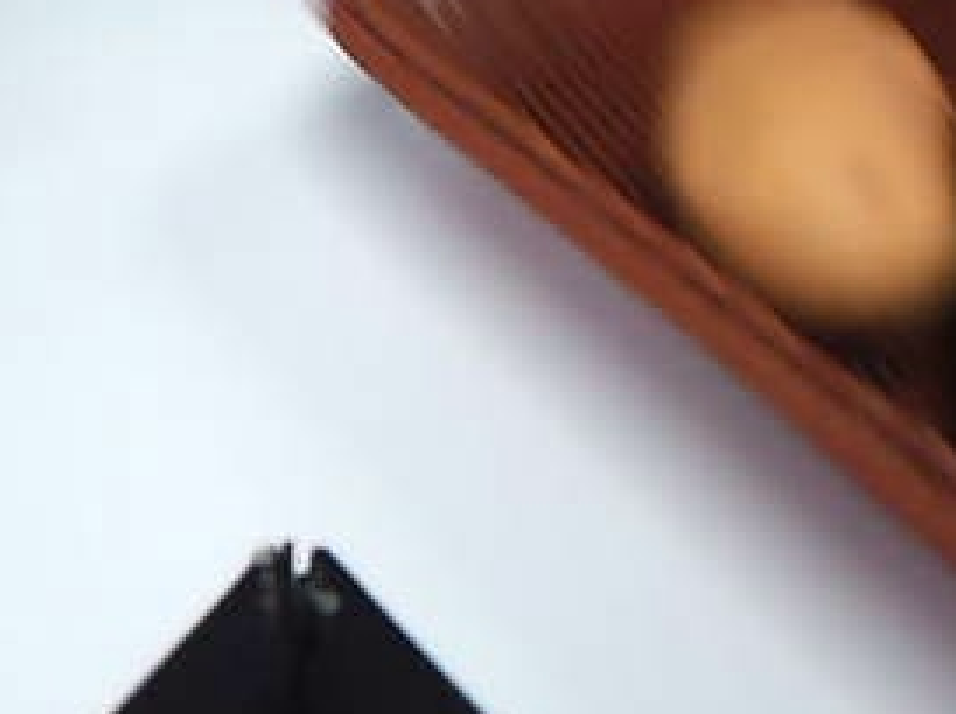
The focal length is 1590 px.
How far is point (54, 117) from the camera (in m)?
0.532
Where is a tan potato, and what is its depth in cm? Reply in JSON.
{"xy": [810, 148], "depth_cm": 35.7}
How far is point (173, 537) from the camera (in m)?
0.403
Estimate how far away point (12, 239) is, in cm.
49.4
